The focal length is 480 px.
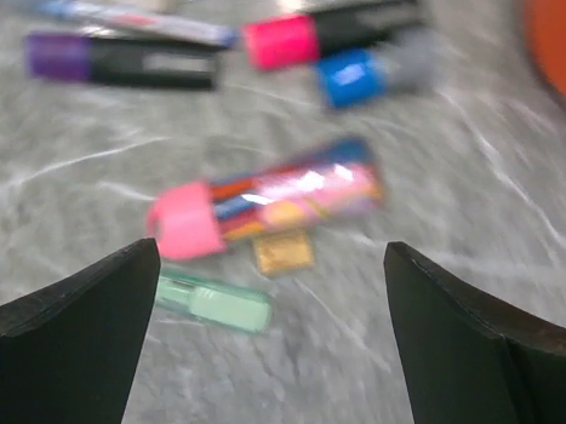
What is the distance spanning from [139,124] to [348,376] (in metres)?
0.21

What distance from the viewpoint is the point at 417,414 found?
116mm

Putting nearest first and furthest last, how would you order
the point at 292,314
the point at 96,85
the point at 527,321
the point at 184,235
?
1. the point at 527,321
2. the point at 184,235
3. the point at 96,85
4. the point at 292,314

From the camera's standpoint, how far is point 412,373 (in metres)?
0.12

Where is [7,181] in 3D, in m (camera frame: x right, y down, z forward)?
(-0.165, -0.019, 0.284)

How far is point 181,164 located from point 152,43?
0.07 m

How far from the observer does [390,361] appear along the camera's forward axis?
326 millimetres

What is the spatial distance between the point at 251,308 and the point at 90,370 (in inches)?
7.77

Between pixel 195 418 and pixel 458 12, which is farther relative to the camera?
pixel 195 418

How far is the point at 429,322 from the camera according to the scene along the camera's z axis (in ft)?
0.34

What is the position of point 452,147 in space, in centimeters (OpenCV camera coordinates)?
(10.8, -4.2, 30.1)

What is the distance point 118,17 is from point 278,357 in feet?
0.76

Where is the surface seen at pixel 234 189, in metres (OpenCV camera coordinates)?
(-0.027, -0.012, 0.261)

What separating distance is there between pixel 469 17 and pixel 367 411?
26.7 cm

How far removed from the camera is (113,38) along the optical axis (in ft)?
0.87

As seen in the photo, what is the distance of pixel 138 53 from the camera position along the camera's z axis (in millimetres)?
263

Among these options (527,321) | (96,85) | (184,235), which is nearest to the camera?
(527,321)

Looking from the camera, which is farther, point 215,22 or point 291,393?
point 291,393

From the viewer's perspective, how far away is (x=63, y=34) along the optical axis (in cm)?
26.0

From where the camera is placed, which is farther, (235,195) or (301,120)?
(301,120)

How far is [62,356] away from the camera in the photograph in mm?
90

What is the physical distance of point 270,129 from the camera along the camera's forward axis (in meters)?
0.29

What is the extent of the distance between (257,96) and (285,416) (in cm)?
21.3
